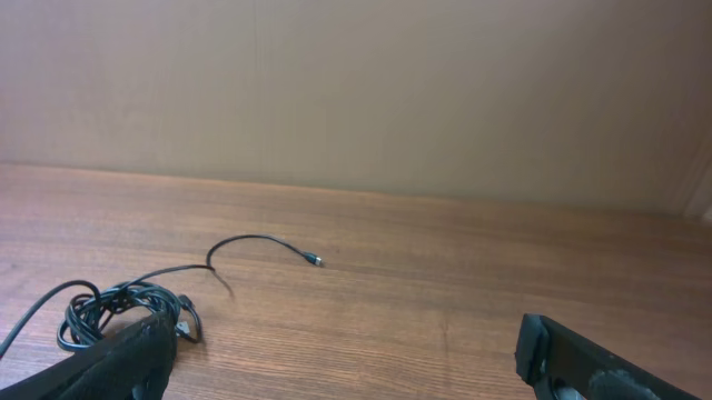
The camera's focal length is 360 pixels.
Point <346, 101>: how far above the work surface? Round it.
about 0.15 m
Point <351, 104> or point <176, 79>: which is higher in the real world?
point <176, 79>
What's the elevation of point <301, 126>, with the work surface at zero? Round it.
about 0.10 m
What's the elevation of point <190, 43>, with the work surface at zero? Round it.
about 0.23 m
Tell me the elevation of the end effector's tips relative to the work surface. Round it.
about 0.19 m
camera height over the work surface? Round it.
about 0.26 m
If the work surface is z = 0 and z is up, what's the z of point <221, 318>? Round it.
about 0.00 m
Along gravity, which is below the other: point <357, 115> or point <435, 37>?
point <357, 115>
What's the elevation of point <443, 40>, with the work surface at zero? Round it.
about 0.25 m
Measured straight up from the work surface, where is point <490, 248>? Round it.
about 0.00 m
